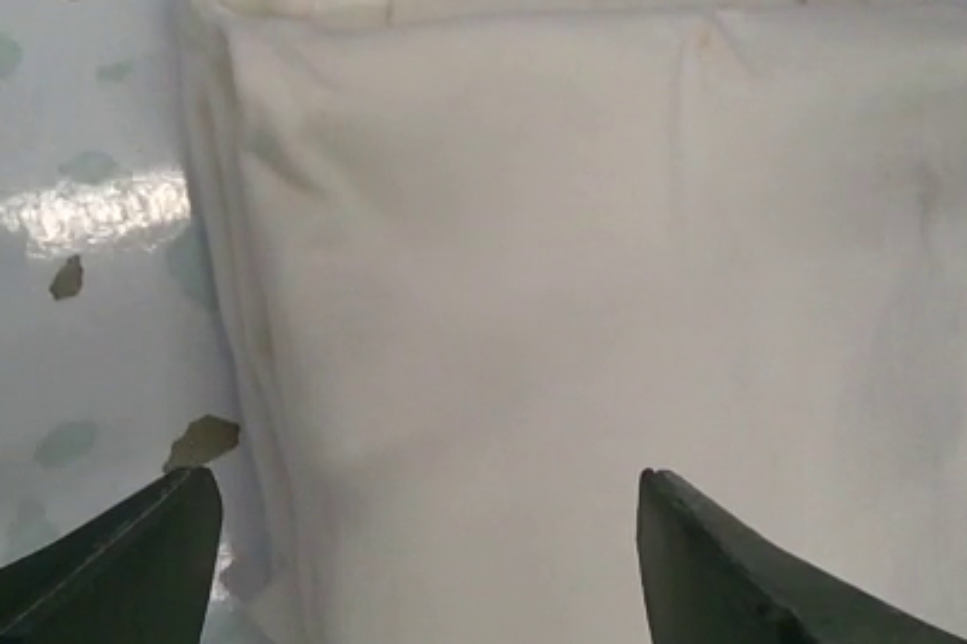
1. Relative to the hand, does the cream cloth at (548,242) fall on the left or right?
right
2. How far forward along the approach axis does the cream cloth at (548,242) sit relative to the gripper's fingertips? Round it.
0.09 m
